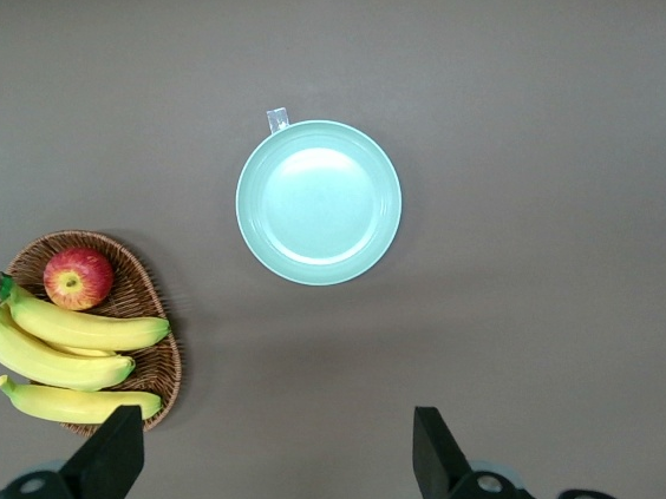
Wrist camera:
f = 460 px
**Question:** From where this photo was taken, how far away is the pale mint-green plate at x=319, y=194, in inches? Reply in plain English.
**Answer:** The camera is separated from the pale mint-green plate at x=319, y=194 by 22.2in.

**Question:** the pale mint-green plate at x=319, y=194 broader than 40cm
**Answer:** No

